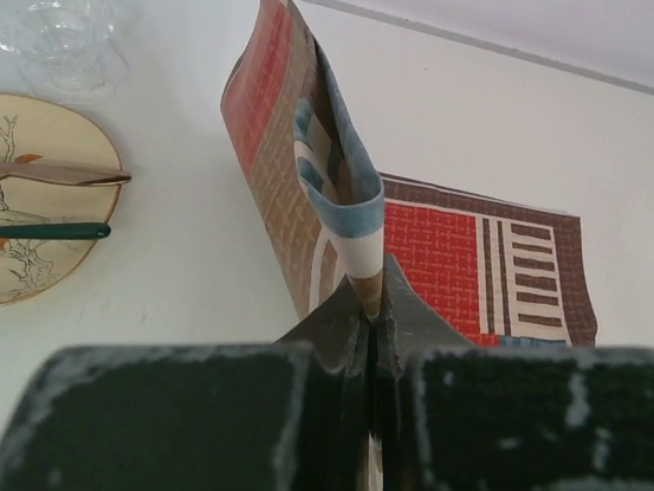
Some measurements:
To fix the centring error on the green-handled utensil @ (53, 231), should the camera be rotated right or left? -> left
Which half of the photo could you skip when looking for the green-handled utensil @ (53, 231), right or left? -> right
